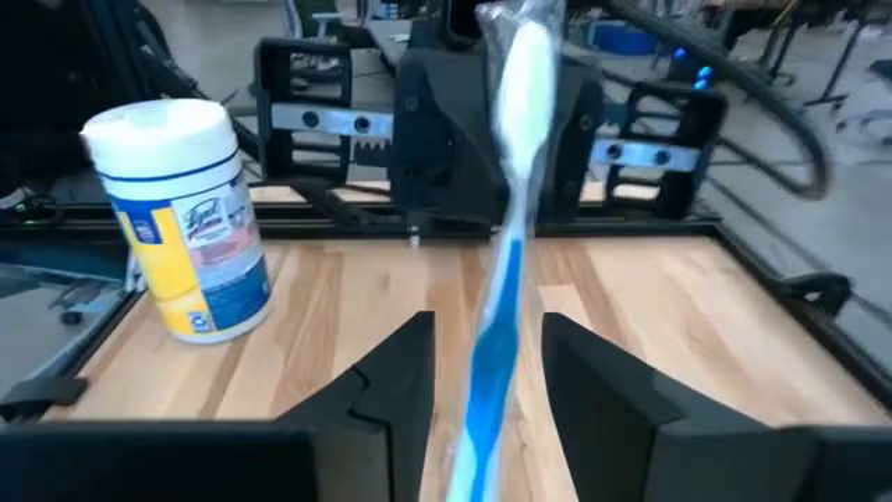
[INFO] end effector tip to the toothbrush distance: 6.0 centimetres
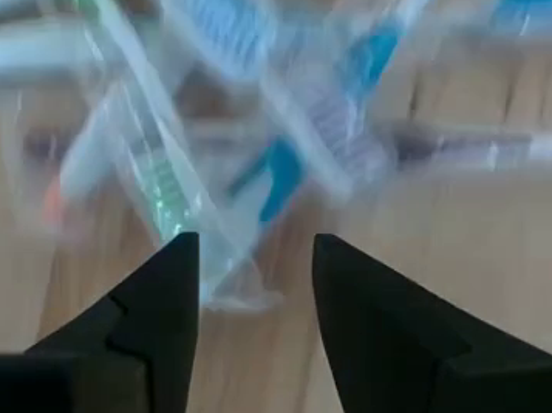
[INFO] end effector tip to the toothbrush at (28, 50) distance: 8.6 centimetres
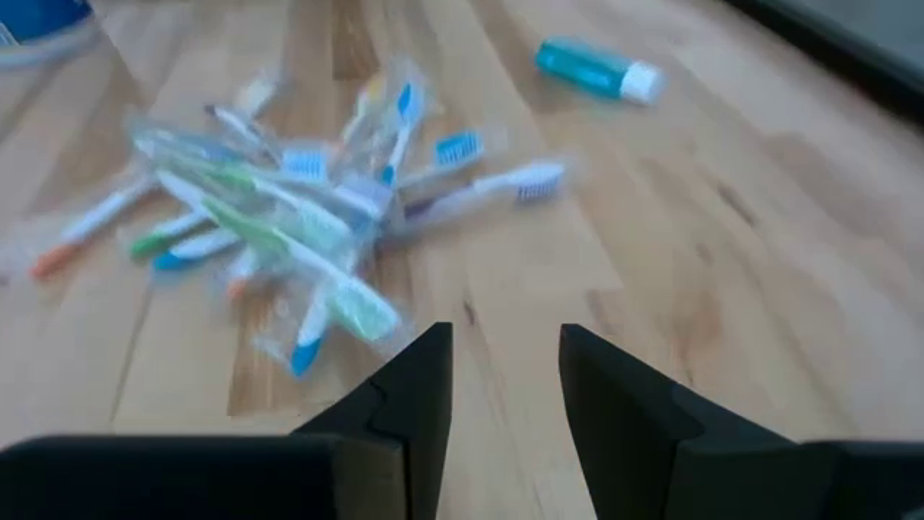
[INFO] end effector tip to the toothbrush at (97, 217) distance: 25.2 centimetres
